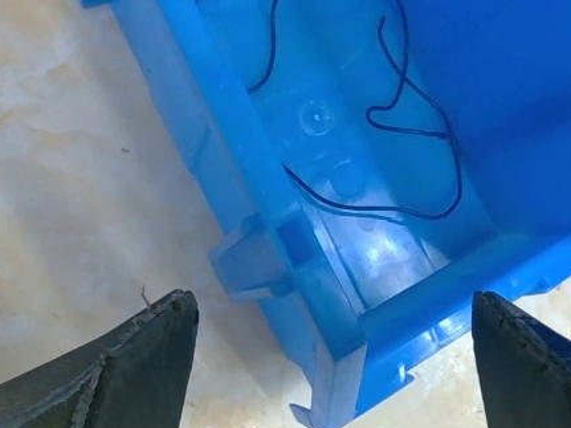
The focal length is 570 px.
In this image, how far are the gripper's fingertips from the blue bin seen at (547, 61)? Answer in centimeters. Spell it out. Fourteen centimetres
